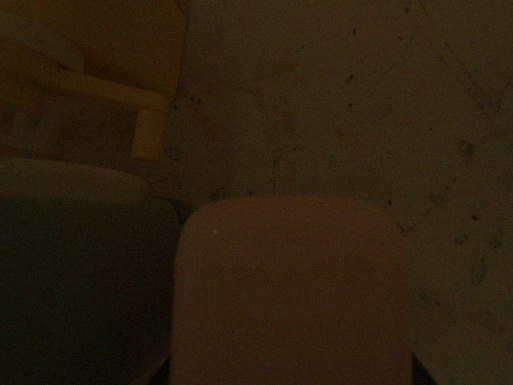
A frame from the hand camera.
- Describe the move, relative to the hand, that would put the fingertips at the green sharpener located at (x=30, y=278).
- Left: 6.2cm, up: 4.0cm, back: 1.6cm
